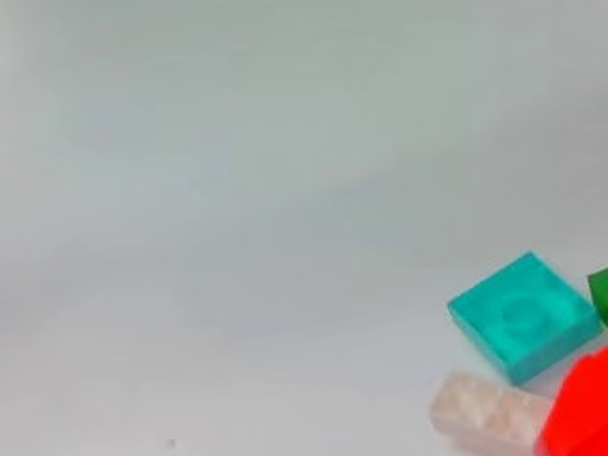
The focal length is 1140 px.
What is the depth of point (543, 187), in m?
0.388
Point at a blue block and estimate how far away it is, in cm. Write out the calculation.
Location: (522, 317)
Endpoints: (478, 347), (571, 287)
Span in the image = sqrt((571 - 478)**2 + (347 - 287)**2) = 111 px
True span ~ 3.3 cm
Depth = focal length * true span / span in the image = 1140 * 3.3 / 111 = 33.9 cm
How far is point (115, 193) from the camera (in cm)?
47.1
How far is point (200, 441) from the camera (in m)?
0.354
